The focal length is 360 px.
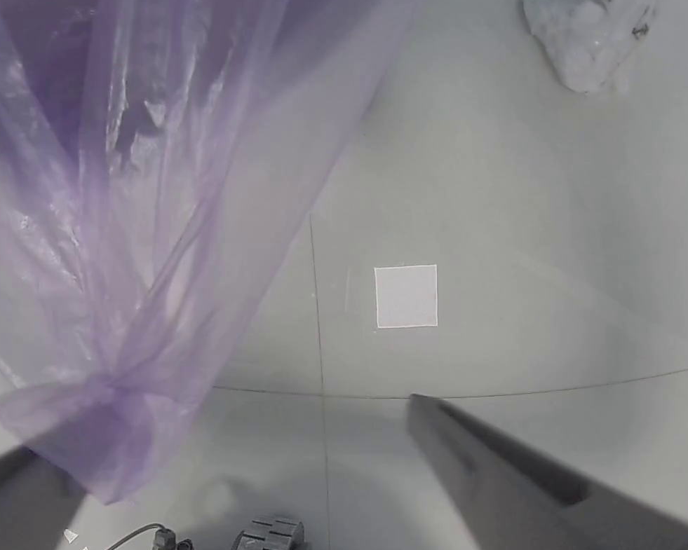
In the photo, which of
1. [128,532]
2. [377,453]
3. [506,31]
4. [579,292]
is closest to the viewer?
[506,31]

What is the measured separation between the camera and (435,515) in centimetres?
37.2

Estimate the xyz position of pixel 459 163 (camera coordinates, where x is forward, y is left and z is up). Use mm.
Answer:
(294, -98, 90)

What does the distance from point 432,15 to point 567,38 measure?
0.367 ft

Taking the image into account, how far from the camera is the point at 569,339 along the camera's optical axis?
1.040 feet

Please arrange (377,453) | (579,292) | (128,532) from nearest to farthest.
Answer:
(579,292) → (377,453) → (128,532)

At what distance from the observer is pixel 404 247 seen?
31.3 cm

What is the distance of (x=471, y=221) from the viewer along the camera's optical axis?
0.995 feet

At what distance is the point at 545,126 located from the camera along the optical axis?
0.279 m

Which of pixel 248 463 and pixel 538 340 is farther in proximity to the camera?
pixel 248 463

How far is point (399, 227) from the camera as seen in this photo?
310 mm

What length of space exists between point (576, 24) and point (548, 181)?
0.417ft

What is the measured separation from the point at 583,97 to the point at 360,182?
21.2 cm

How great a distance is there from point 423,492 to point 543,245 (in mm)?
271

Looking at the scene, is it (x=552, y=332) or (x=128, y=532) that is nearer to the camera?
(x=552, y=332)

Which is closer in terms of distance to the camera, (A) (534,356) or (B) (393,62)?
(B) (393,62)

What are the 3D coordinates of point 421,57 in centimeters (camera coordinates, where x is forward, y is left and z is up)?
(27.6, -7.2, 17.8)

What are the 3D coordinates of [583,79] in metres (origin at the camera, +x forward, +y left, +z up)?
(0.245, -0.198, 0.145)

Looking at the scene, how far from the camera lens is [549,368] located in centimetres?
32.4

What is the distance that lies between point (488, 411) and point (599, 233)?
0.187 metres

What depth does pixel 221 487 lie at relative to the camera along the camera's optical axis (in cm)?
39.1

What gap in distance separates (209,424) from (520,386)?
0.318 meters

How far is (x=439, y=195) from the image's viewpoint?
301mm
